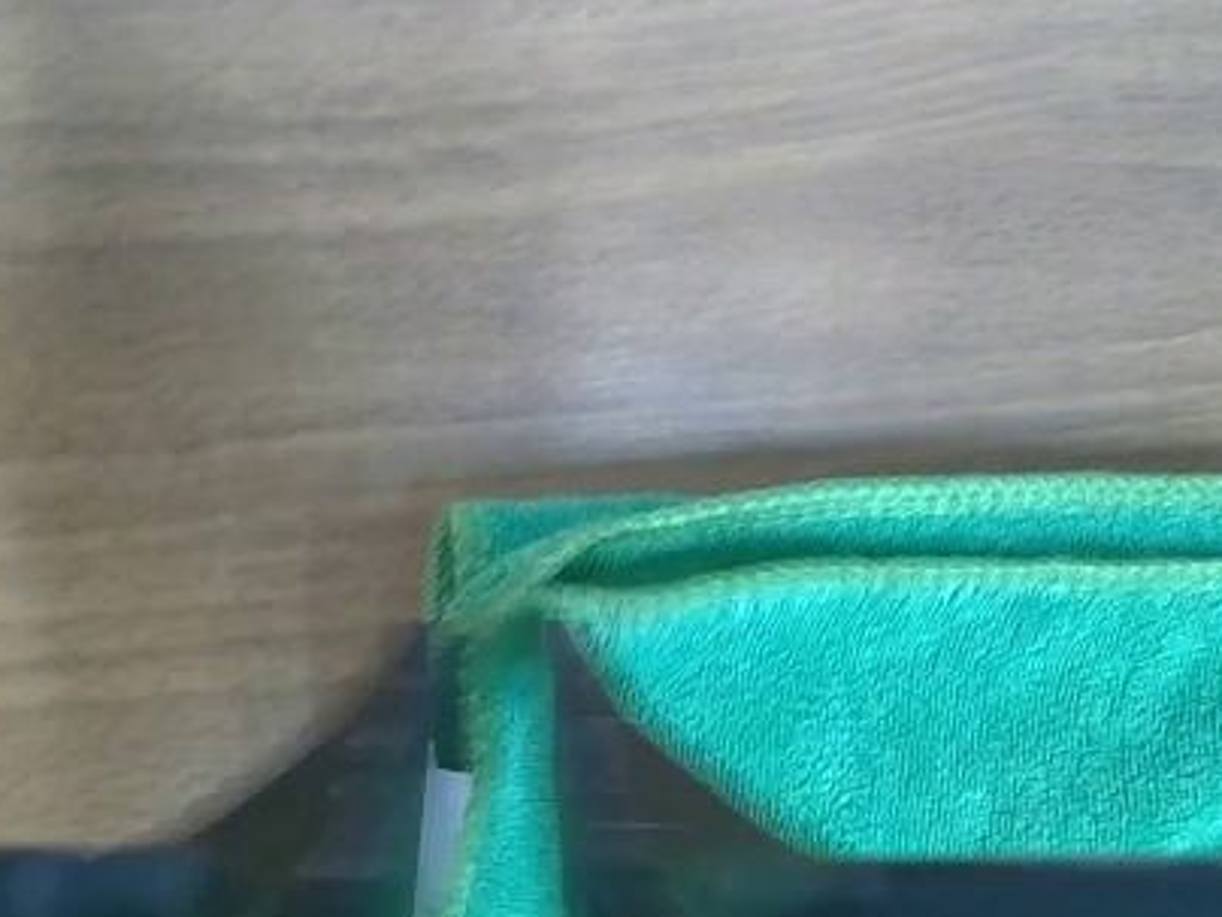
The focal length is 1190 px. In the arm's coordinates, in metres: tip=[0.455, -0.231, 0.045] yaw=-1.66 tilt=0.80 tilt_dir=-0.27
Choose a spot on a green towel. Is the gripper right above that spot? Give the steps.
Green towel: pixel (951, 667)
Going straight down, the gripper lands at: (454, 606)
Gap right in the image ≈ 0.078 m
Gap up in the image ≈ -0.013 m
Image right, in the arm's axes = (cos(yaw), sin(yaw)) = (cos(-1.66), sin(-1.66)) = (-0.089, -0.996)
Image up, in the arm's axes = (-sin(yaw), cos(yaw)) = (0.996, -0.089)
Move = gap right * image right + gap up * image up = 0.078 * (-0.089, -0.996) + (-0.013) * (0.996, -0.089) = (-0.020, -0.077) m
Target = tip + move = (0.455, -0.231) + (-0.020, -0.077) = (0.435, -0.308) m
Length of the move = sqrt((-0.020)^2 + (-0.077)^2) = 0.080 m
Lined up (within 0.02 m)? 0.080 >= 0.02, so no
